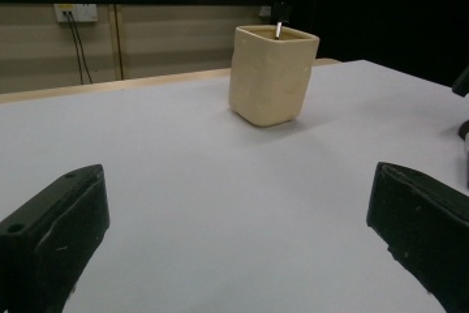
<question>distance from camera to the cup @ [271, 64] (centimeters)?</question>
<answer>31.3 centimeters</answer>
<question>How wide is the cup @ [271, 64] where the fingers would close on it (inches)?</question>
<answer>3.8 inches</answer>
